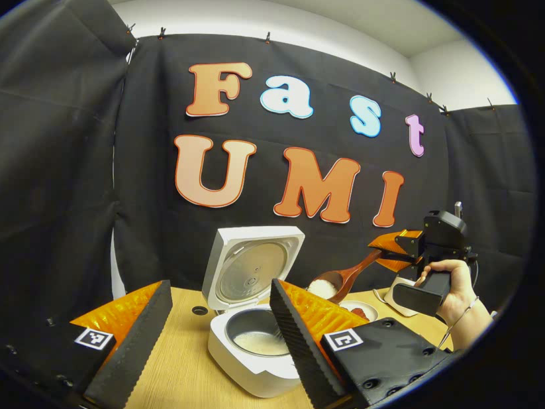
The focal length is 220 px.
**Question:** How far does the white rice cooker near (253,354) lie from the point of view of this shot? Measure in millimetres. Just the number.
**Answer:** 346

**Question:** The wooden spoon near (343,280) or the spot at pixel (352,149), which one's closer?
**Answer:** wooden spoon near (343,280)

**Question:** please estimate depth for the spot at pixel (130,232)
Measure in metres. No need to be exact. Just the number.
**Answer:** 0.80

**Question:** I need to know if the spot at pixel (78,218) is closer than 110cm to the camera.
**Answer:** yep

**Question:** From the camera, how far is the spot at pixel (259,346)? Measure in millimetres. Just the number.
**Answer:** 477

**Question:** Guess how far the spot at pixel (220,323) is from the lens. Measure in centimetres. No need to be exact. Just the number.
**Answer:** 42

